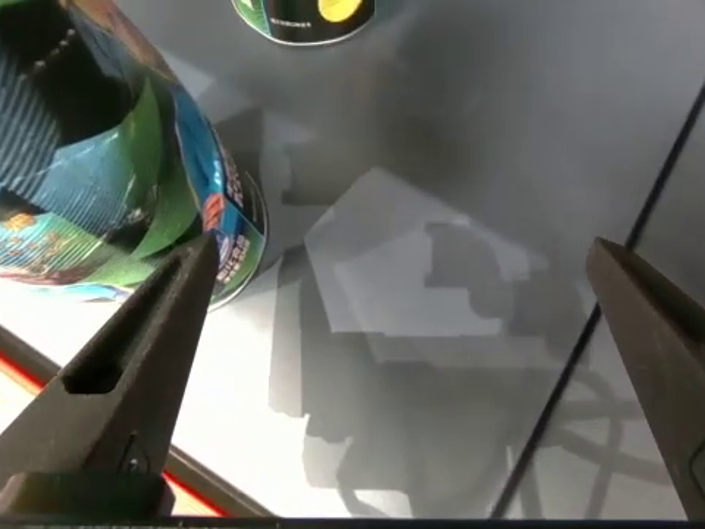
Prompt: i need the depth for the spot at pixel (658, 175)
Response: 7.3 inches, roughly.

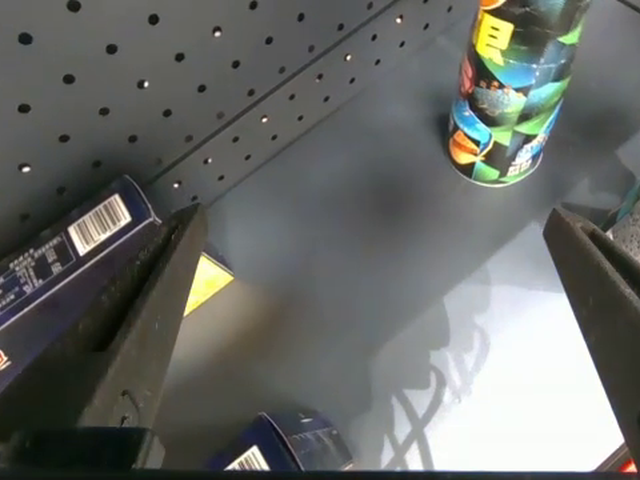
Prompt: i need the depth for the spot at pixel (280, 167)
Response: 12.8 inches, roughly.

